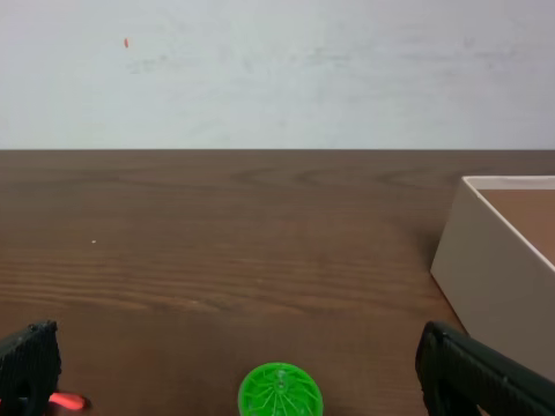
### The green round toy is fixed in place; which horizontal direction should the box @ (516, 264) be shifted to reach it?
left

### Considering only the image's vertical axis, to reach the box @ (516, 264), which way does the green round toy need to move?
up

